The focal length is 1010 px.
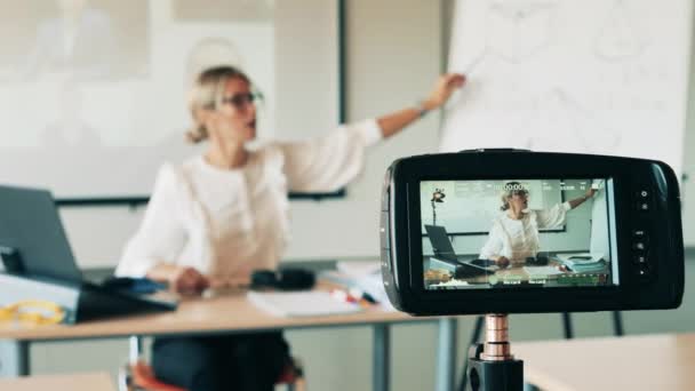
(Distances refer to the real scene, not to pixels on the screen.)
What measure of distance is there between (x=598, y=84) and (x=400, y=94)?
100 centimetres

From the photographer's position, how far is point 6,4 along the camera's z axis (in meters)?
3.21

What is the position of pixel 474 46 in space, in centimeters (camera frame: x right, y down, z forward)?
(38, -44, 297)

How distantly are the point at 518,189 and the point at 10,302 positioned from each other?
5.22 ft

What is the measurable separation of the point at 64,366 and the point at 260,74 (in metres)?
1.20

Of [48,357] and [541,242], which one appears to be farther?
[48,357]

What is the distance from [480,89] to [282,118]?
810mm

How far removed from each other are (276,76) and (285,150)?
2.02ft

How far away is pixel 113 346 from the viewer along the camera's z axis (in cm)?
349

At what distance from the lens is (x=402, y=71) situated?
3.55 metres

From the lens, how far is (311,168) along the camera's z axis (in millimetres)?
2963

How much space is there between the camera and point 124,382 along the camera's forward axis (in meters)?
2.42

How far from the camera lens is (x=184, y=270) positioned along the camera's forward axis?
250 cm

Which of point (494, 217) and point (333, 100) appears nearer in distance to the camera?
point (494, 217)

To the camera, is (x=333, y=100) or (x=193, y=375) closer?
(x=193, y=375)

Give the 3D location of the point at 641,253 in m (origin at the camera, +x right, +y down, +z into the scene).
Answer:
(0.26, 0.05, 0.89)

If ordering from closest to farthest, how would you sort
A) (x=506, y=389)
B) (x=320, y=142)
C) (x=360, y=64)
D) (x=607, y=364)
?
(x=506, y=389), (x=607, y=364), (x=320, y=142), (x=360, y=64)

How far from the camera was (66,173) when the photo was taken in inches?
130

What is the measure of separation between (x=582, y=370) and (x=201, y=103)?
60.9 inches

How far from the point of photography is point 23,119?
3270mm

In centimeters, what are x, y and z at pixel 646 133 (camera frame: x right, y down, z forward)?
(76, -16, 257)

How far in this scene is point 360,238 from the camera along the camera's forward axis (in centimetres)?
355

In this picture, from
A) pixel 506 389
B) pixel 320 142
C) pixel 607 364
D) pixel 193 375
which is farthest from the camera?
pixel 320 142
